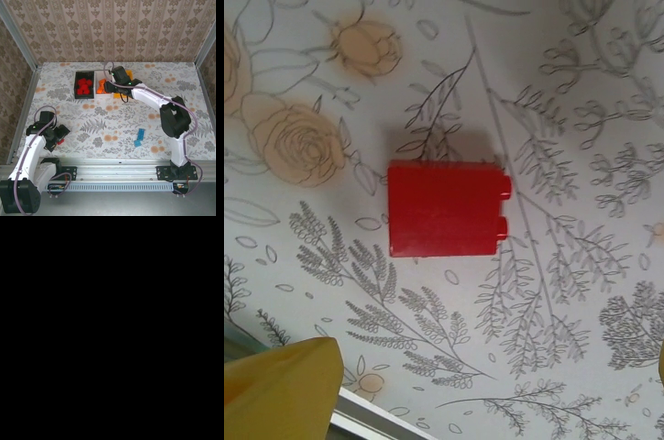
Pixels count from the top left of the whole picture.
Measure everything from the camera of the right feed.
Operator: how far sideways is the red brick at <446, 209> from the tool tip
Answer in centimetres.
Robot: left: 1.9 cm
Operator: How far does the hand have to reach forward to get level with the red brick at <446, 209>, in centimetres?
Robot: about 4.5 cm
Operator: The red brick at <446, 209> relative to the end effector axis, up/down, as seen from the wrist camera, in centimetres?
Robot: up: 2.1 cm
